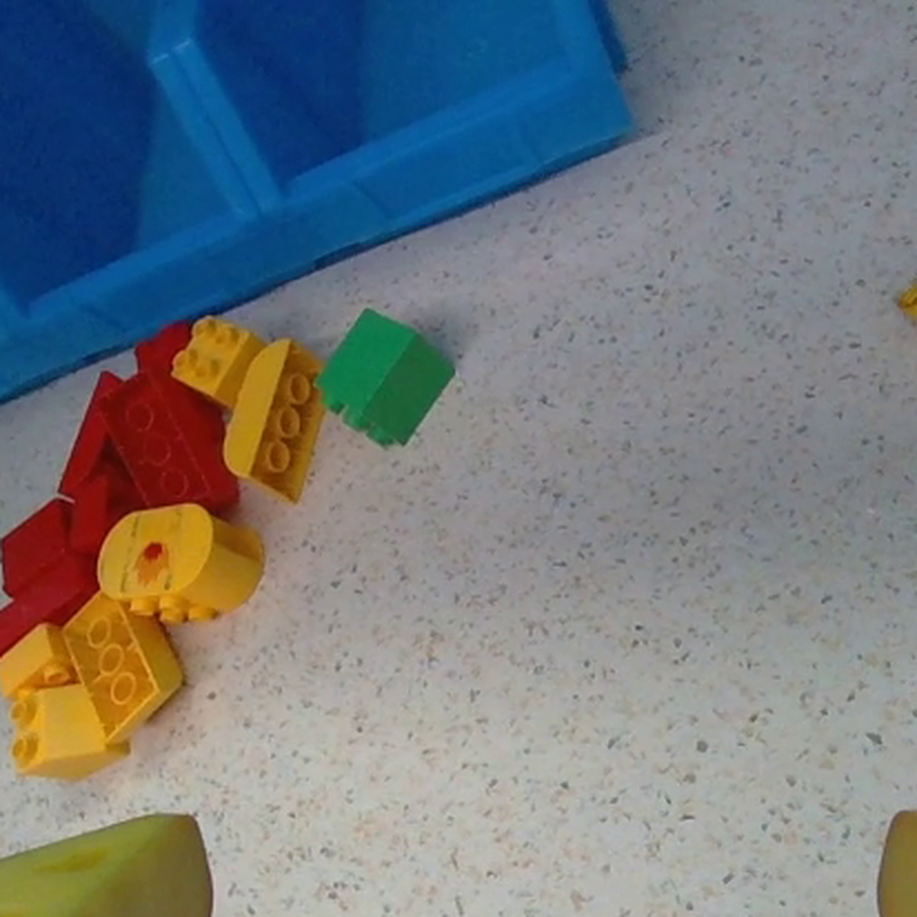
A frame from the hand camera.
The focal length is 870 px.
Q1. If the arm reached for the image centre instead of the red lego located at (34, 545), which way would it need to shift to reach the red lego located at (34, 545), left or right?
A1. left

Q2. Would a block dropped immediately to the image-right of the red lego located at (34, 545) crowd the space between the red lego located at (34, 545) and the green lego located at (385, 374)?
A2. yes

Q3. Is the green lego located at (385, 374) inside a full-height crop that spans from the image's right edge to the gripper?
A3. no

